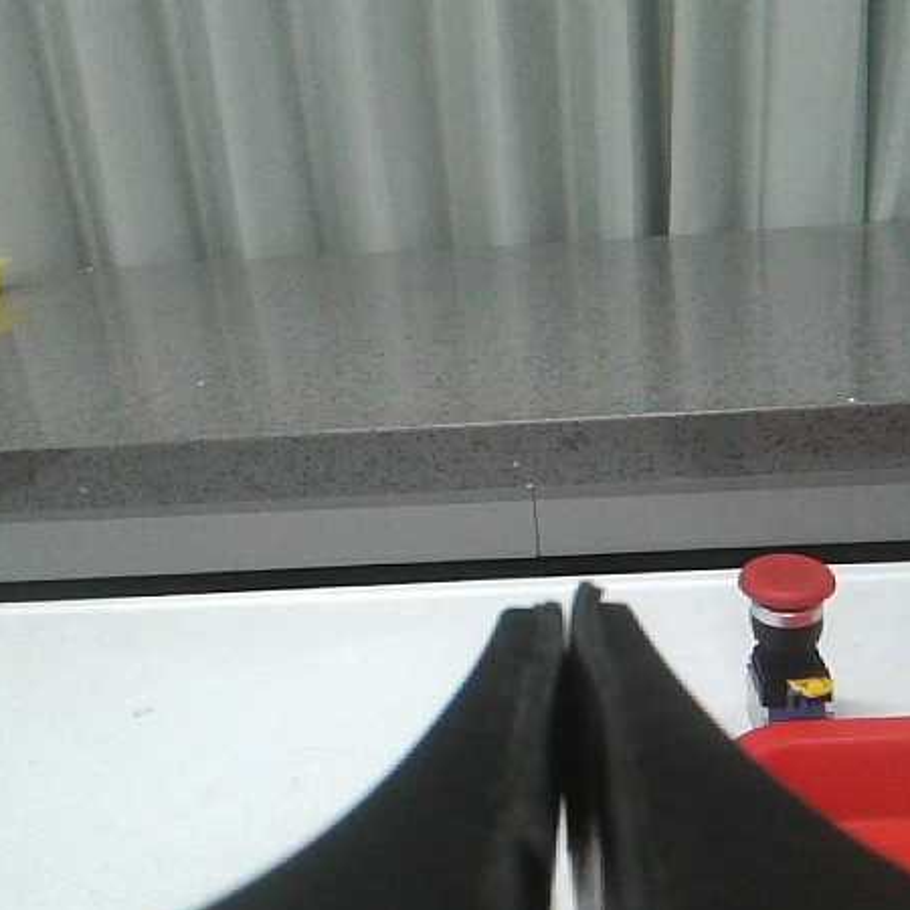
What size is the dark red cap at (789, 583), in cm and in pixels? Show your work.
Actual size ≈ 3.7 cm
Opposite edges: (739, 583), (834, 583)
Size in pixels = 834 - 739 = 95 px
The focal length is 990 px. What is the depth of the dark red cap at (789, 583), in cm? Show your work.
Depth = focal length × actual size / size in pixels = 990 × 3.7 / 95 = 38.6 cm
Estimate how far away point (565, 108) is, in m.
1.093
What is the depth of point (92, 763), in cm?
43.8
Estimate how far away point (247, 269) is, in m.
1.072
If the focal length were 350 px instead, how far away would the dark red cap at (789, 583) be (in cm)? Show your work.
Depth = focal length × actual size / size in pixels = 350 × 3.7 / 95 = 13.6 cm
